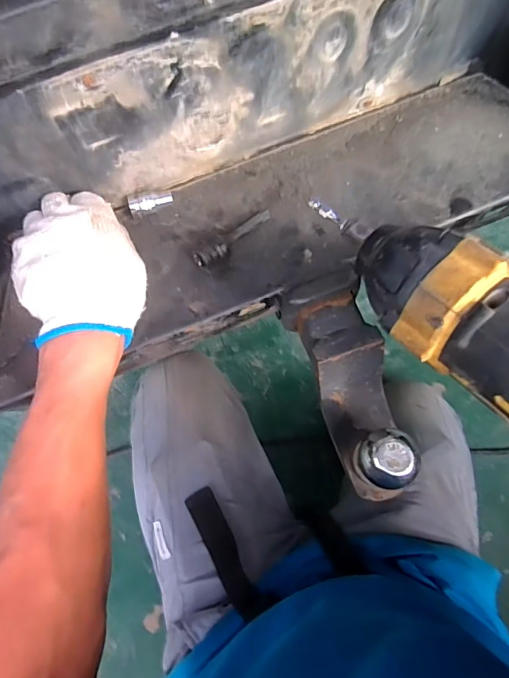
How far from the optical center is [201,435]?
22.10 inches

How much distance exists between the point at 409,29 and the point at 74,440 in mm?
404

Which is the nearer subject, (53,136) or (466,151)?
(53,136)

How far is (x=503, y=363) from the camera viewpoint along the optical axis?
0.190 metres

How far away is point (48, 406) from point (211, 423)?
29.3 centimetres

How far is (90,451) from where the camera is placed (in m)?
0.305

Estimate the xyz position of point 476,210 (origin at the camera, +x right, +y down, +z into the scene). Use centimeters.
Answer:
(19.9, -11.5, 41.5)

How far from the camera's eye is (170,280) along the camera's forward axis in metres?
0.403

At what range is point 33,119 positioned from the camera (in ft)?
1.034

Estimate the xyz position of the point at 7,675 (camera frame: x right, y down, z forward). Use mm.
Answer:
(-134, 182, 251)

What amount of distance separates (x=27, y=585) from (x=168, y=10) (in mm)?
360

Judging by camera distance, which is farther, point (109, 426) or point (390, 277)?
point (109, 426)

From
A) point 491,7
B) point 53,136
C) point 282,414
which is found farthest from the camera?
point 282,414

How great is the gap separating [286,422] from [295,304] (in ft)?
1.713

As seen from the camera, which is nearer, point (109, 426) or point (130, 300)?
point (130, 300)

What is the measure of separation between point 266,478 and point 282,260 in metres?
0.317

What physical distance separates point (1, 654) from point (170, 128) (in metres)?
0.367

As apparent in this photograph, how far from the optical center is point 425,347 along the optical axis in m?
0.215

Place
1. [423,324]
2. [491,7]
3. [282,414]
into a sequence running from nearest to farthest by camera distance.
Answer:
1. [423,324]
2. [491,7]
3. [282,414]

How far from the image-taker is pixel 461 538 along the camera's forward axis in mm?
569

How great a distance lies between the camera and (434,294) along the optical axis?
20.6 centimetres

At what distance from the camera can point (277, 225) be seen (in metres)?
0.414

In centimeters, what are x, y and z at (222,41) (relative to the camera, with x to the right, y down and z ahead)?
(-2.2, -20.4, 31.8)
